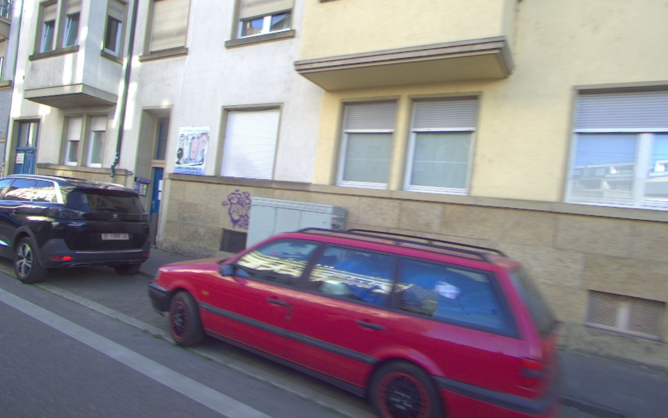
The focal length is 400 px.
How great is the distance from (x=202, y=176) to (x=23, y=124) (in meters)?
11.2

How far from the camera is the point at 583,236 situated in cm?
575

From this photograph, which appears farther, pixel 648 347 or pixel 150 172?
pixel 150 172

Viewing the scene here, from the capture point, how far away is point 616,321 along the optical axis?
5.60 m

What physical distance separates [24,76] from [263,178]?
10026 mm

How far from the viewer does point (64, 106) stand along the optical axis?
13.4 m

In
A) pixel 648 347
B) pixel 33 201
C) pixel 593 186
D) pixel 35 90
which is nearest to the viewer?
pixel 648 347

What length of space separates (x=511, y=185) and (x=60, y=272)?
8007 millimetres

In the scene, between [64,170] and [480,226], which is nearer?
[480,226]

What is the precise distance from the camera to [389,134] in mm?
7833

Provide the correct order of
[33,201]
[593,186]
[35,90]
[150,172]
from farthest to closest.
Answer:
[35,90] → [150,172] → [33,201] → [593,186]

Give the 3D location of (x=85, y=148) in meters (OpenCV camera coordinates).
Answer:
(-8.12, -1.90, 13.31)

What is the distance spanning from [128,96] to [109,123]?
116 cm

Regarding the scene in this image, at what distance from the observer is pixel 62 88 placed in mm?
12112

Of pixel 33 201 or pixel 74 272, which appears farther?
pixel 74 272

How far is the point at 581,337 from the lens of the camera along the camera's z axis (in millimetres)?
5636

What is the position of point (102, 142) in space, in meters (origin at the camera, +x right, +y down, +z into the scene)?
(-7.81, -2.16, 13.80)

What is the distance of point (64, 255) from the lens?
6.04 metres

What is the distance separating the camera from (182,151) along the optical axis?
10562mm

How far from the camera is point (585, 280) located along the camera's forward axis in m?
5.68

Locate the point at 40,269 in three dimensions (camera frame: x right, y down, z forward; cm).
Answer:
(-443, 88, 611)

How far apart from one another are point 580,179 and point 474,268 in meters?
4.08

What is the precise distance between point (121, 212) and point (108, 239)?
1.54ft
